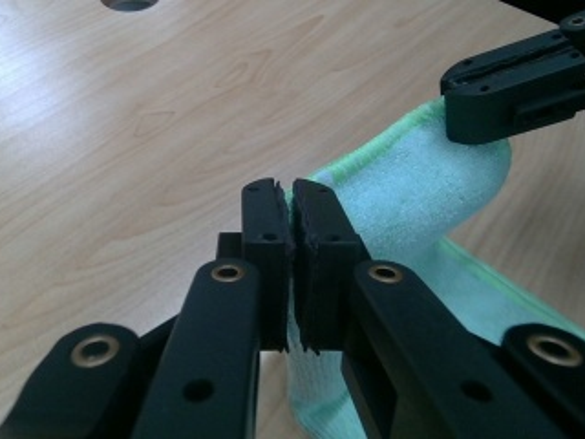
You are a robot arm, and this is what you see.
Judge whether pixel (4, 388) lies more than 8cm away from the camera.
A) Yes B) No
A
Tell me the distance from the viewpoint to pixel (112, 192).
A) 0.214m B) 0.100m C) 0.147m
A
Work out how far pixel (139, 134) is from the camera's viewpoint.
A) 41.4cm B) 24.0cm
B
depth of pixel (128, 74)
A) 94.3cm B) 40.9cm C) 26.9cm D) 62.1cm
C
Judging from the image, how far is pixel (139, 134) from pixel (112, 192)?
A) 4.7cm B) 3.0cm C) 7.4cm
A
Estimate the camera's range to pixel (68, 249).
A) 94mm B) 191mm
B
